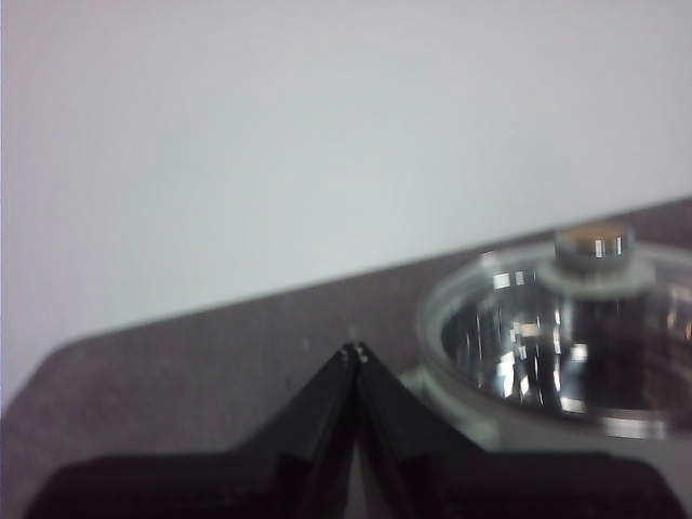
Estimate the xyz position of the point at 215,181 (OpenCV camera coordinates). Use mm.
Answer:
(-213, -122, 757)

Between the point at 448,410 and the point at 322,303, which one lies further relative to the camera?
the point at 322,303

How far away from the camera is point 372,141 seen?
31.04 inches

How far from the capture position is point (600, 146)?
884 mm

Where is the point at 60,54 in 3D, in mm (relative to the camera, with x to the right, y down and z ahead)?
(-396, -277, 664)

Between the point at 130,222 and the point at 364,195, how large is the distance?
36.8cm

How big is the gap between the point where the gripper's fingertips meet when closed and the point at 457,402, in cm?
17.8

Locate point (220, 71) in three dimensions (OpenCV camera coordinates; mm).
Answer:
(-192, -271, 709)

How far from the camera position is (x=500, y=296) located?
1.378 ft

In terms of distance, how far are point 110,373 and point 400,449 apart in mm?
678

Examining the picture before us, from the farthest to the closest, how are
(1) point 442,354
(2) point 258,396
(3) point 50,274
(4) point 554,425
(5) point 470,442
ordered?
(3) point 50,274, (2) point 258,396, (1) point 442,354, (4) point 554,425, (5) point 470,442

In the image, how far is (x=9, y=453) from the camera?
52.4cm

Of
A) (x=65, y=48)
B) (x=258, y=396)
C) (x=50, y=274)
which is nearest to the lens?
(x=258, y=396)

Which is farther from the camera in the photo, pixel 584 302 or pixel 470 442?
pixel 584 302

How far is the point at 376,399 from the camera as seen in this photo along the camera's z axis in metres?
0.097

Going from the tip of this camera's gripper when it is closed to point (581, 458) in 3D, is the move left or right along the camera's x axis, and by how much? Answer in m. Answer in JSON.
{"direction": "right", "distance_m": 0.026}

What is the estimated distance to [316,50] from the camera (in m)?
0.725

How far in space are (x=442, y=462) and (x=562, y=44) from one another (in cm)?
89.6

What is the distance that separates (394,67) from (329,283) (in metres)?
0.359

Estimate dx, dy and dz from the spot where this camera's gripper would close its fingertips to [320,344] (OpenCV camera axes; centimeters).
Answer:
(-4.3, 8.3, 50.3)

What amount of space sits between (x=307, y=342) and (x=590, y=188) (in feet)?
2.010

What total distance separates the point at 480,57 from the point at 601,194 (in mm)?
356

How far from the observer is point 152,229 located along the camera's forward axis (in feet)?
2.495

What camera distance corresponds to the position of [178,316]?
0.802m

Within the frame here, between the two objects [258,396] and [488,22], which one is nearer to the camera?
[258,396]

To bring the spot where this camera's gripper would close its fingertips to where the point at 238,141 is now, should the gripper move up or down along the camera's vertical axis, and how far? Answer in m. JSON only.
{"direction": "up", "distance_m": 0.207}

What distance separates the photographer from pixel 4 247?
2.362 feet
